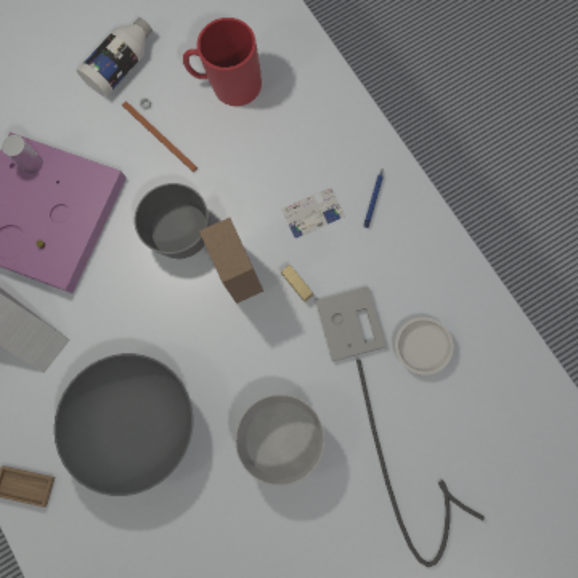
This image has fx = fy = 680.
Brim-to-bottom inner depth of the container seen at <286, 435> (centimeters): 5.2
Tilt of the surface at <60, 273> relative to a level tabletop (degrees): 0
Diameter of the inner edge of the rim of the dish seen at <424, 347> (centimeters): 7.6
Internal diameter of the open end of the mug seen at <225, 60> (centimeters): 7.9
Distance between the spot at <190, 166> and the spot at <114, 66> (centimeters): 19.7
